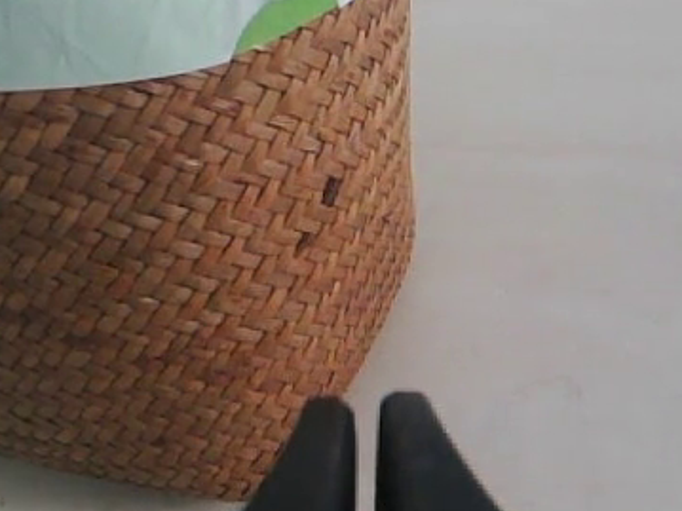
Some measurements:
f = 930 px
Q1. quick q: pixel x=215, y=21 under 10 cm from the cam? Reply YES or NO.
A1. NO

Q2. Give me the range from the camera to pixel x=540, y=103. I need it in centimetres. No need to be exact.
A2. 48 cm

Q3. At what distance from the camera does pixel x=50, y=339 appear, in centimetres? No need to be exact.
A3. 26 cm

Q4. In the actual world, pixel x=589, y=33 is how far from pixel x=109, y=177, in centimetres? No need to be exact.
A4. 38 cm

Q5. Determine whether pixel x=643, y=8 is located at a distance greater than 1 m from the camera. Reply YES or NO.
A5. NO

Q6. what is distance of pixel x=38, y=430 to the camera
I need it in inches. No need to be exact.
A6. 12 in

